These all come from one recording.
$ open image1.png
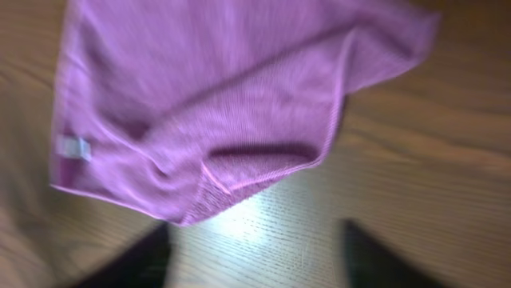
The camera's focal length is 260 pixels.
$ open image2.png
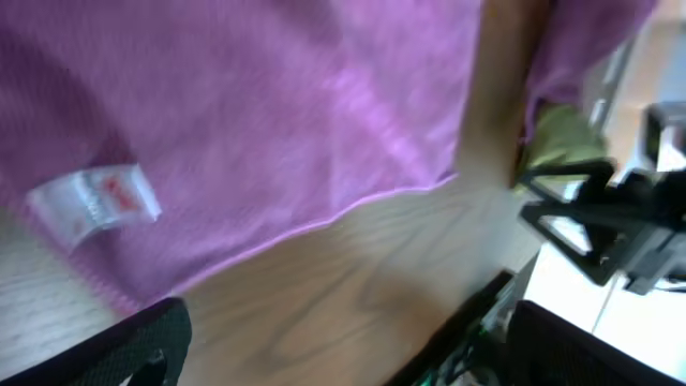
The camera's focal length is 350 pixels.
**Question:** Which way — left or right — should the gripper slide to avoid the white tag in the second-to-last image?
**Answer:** right

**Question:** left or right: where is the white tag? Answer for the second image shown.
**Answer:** left

